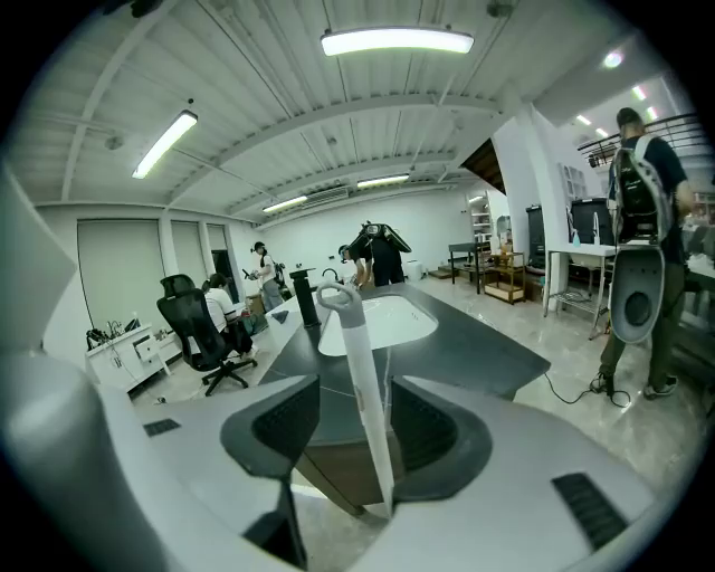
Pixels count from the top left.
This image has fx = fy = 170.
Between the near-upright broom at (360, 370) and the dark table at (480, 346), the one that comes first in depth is the near-upright broom.
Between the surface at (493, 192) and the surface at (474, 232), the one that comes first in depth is the surface at (493, 192).
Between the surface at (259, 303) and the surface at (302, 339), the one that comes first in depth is the surface at (302, 339).
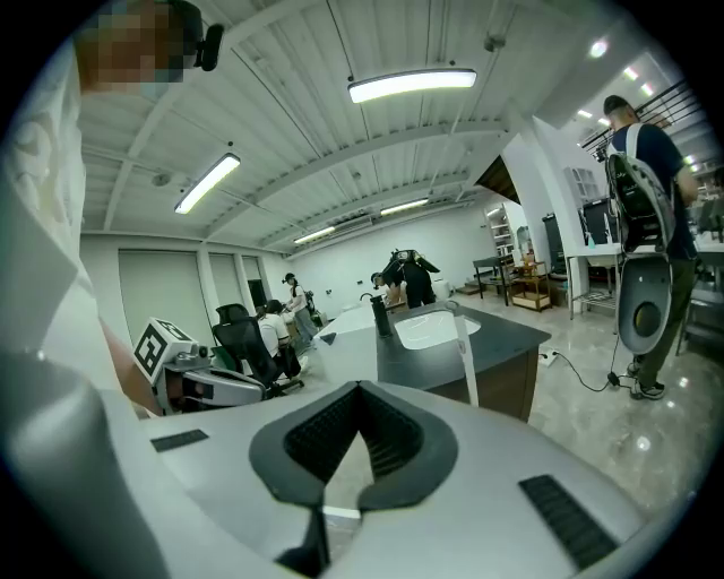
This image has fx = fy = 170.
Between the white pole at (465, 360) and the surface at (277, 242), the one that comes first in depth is the white pole at (465, 360).
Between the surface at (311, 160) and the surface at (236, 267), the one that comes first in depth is the surface at (311, 160).
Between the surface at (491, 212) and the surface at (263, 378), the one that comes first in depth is the surface at (263, 378).
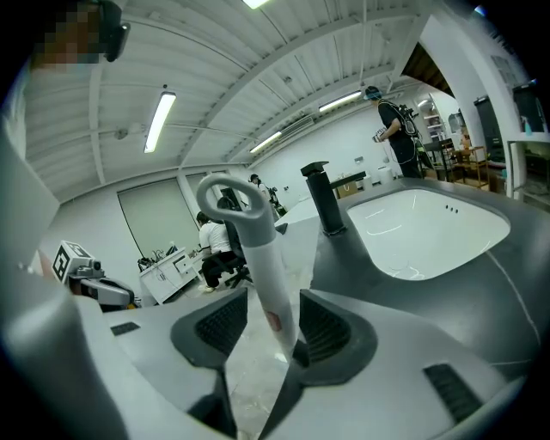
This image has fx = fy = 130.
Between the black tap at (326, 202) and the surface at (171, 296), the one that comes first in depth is the black tap at (326, 202).
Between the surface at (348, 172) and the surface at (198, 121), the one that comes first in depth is the surface at (198, 121).
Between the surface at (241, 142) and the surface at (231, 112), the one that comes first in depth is the surface at (231, 112).
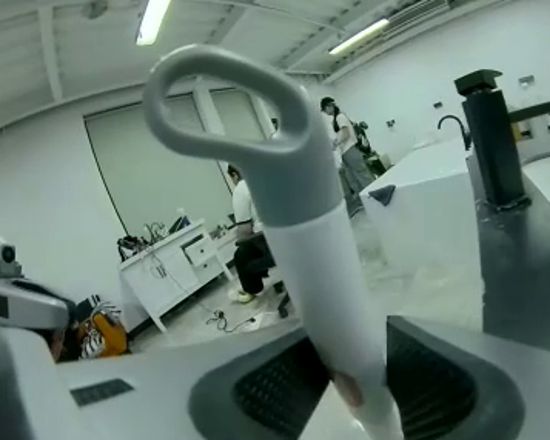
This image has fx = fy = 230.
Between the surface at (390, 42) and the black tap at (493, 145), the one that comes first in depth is the black tap at (493, 145).
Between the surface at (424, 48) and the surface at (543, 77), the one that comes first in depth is the surface at (543, 77).
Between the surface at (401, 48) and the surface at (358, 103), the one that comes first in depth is the surface at (401, 48).
